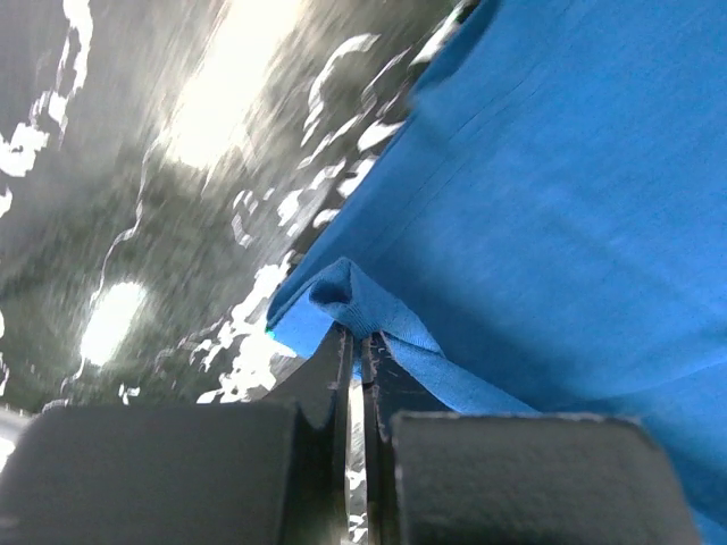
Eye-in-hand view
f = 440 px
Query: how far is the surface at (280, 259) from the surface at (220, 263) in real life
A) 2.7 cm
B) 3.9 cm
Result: A
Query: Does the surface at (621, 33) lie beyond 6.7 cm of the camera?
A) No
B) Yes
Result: B
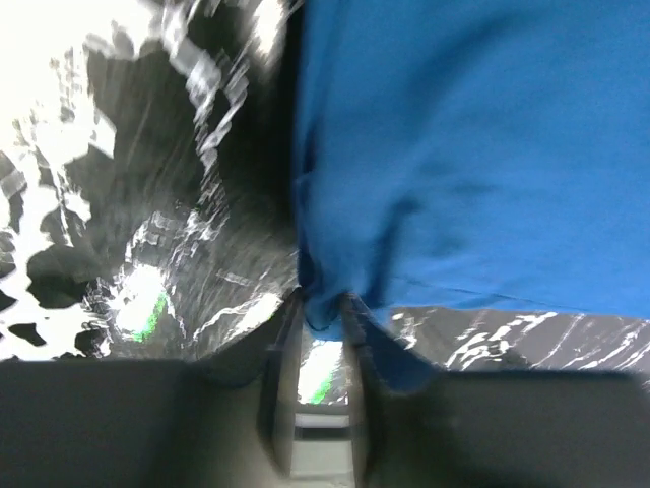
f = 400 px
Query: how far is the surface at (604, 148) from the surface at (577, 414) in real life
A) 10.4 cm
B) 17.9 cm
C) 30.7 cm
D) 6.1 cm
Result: B
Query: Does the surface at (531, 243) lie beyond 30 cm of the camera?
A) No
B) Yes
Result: A
